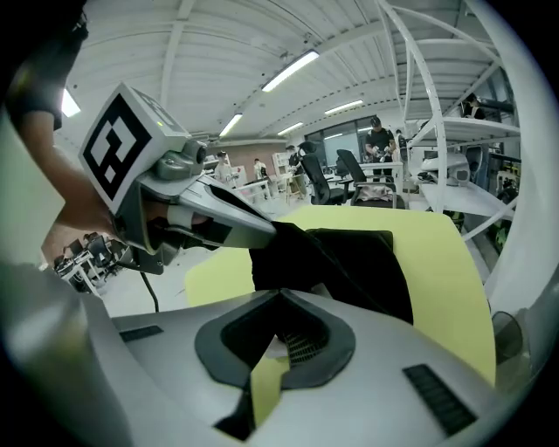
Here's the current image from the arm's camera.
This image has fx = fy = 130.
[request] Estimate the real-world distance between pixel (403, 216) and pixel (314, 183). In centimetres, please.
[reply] 139.0cm.
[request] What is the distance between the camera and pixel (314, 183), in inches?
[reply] 64.3in.
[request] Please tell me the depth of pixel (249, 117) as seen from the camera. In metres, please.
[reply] 3.421m.
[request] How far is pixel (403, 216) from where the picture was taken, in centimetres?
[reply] 33.8cm.
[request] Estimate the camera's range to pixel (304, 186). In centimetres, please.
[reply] 375.9cm.
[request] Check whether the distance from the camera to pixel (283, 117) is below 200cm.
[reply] Nope.
